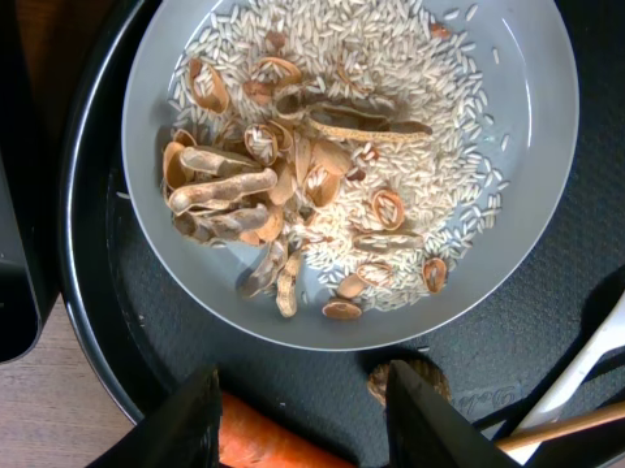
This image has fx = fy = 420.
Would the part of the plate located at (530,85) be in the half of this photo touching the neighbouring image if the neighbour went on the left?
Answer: no
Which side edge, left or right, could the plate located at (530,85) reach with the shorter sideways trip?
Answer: right
